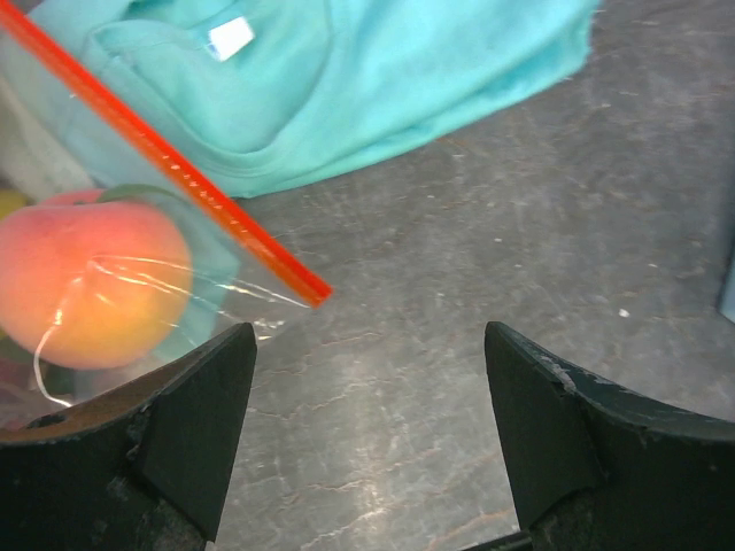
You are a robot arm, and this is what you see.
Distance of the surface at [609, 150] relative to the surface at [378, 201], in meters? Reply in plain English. Close to 0.218 meters.
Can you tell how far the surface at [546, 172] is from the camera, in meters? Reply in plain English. That's 0.358 meters.
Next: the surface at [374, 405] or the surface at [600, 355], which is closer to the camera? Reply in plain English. That's the surface at [374, 405].
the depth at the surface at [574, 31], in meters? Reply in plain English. 0.351 meters.
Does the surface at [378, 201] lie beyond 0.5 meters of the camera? nope
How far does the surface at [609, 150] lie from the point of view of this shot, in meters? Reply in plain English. Depth: 0.381 meters.
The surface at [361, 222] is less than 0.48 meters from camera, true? yep
